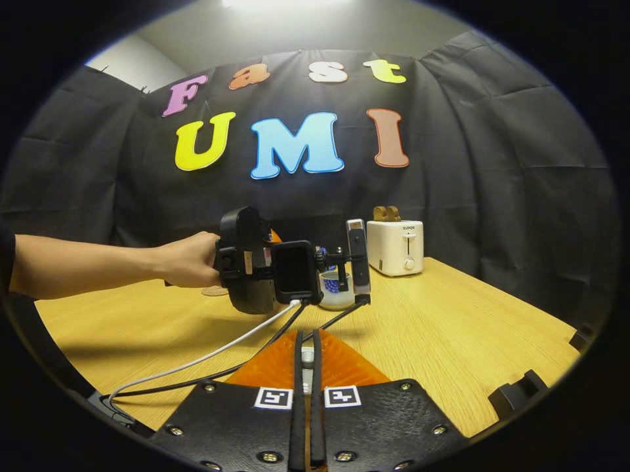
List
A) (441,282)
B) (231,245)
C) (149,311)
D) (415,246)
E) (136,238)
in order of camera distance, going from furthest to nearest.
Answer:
(136,238)
(415,246)
(441,282)
(149,311)
(231,245)

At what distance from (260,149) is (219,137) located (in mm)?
208

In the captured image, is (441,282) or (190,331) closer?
(190,331)

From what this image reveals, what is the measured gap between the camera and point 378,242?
596 millimetres

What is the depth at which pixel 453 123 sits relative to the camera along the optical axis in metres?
0.636

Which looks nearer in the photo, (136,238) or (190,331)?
(190,331)

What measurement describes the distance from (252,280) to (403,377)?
0.701 ft

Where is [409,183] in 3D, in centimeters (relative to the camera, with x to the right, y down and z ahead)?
(37.3, -23.4, 74.8)

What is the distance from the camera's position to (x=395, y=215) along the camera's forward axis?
1.962 ft

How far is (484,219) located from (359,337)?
27.51 inches

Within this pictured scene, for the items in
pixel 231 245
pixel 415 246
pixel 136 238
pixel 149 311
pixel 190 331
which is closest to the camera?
pixel 231 245

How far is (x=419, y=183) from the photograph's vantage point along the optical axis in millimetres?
746

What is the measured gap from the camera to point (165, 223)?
29.27 inches

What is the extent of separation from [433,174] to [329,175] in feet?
1.431

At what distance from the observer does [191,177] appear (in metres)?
0.743

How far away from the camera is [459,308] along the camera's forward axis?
0.298 metres

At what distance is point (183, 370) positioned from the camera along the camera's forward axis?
6.58 inches

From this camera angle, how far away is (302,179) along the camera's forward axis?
29.40 inches

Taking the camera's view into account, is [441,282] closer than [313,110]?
Yes

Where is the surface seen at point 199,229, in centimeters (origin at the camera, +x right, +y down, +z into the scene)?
(-47.2, -3.1, 76.5)

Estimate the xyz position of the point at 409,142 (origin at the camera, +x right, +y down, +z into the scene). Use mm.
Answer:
(395, -441, 731)

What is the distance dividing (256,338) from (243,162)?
2.350 feet

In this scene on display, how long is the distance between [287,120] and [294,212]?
0.434m
